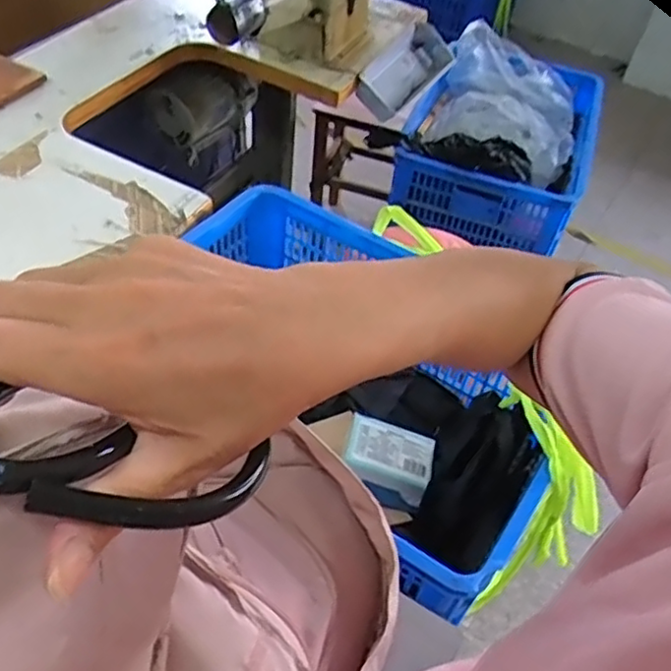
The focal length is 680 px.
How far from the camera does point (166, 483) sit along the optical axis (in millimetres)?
234

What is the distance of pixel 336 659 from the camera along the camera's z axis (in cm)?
56.8

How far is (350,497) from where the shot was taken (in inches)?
24.91

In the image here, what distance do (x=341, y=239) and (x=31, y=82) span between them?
60.2 cm

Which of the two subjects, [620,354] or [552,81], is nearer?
[620,354]

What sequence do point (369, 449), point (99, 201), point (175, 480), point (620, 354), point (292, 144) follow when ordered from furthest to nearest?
1. point (292, 144)
2. point (99, 201)
3. point (369, 449)
4. point (620, 354)
5. point (175, 480)

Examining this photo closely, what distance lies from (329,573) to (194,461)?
391mm

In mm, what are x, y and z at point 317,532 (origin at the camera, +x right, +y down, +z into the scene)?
(-17, 183, 629)

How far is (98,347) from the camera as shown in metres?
0.221

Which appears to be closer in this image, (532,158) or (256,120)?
(532,158)

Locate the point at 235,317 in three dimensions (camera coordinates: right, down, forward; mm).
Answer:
(-35, -6, 241)

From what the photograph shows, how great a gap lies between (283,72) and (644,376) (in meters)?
1.146

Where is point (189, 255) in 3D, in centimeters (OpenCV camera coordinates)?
(-5.5, -3.0, 25.3)

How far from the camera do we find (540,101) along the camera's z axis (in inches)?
64.50

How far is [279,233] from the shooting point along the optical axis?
110.5cm

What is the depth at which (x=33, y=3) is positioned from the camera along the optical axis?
181.7 centimetres

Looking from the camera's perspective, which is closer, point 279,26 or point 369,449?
point 369,449

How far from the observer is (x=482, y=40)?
5.421ft

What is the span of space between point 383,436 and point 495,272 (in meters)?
0.585

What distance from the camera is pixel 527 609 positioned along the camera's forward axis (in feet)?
4.570

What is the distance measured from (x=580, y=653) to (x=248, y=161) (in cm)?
176.2

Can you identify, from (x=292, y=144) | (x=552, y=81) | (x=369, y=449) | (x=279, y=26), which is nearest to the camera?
(x=369, y=449)

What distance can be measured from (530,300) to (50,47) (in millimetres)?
1195
